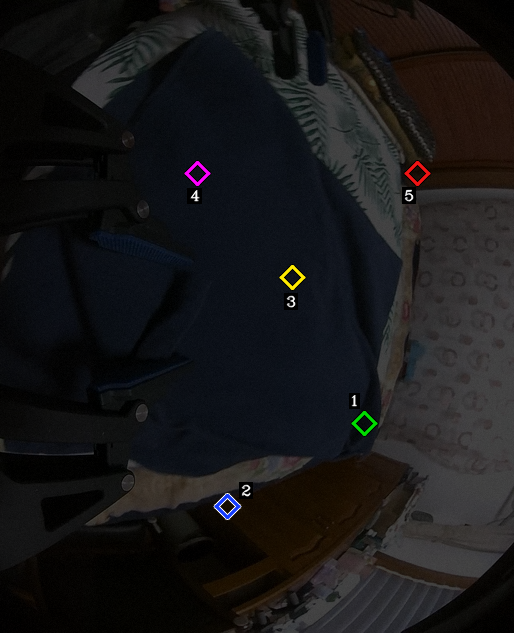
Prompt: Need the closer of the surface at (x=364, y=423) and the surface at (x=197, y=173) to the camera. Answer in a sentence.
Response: I'd say the surface at (x=197, y=173).

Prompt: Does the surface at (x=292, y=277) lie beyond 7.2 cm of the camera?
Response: Yep

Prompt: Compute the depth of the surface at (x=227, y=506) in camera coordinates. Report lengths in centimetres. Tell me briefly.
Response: About 96.3 cm from the camera.

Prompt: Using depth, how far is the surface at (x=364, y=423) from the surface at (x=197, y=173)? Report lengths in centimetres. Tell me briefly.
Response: ~26.4 cm

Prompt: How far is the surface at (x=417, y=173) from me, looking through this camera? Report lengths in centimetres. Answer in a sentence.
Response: It's about 102.3 cm away.

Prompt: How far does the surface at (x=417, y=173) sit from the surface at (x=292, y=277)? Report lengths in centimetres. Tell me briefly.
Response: ~150.7 cm

